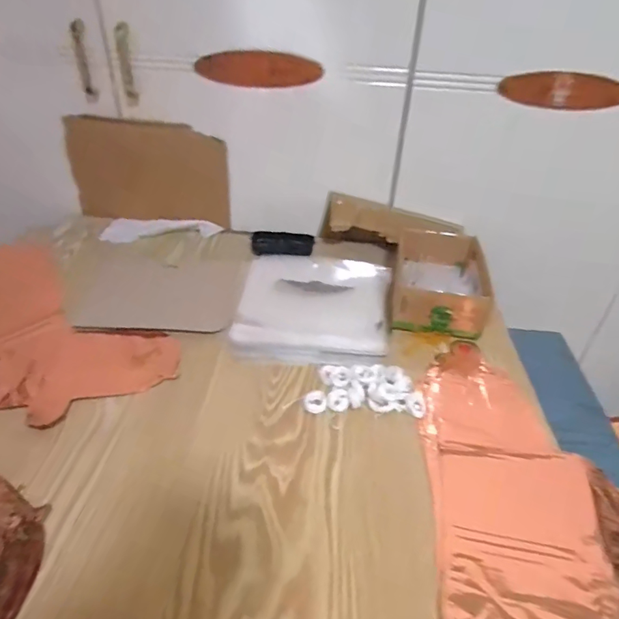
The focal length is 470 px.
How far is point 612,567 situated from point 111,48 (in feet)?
3.007

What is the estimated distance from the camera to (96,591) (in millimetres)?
380

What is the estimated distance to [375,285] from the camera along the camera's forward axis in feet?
2.343

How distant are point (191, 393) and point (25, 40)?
2.090ft

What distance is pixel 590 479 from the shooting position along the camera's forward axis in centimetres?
48.6

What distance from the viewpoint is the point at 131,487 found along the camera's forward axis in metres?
0.456

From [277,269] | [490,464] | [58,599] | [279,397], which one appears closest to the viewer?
[58,599]

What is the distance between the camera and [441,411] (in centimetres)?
54.5

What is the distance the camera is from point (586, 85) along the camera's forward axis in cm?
72.6

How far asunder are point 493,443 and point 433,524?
124 millimetres

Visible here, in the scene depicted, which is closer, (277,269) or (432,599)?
(432,599)

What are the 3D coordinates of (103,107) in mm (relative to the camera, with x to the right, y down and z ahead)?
(-347, -339, 785)

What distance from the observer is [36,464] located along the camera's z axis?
468 millimetres

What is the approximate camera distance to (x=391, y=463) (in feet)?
1.594

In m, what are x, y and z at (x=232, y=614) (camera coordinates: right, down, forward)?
(-0.061, 0.242, 0.370)

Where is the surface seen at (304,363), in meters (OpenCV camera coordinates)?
(-0.006, 0.071, 0.606)

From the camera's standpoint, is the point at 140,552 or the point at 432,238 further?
the point at 432,238

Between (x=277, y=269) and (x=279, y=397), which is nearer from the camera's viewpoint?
(x=279, y=397)

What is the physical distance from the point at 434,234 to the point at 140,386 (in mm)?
508

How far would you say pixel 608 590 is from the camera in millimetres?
393

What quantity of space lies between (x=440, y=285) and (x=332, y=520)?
0.426 metres

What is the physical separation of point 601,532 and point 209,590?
0.370 metres

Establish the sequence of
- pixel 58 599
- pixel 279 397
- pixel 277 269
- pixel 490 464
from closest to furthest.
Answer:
1. pixel 58 599
2. pixel 490 464
3. pixel 279 397
4. pixel 277 269
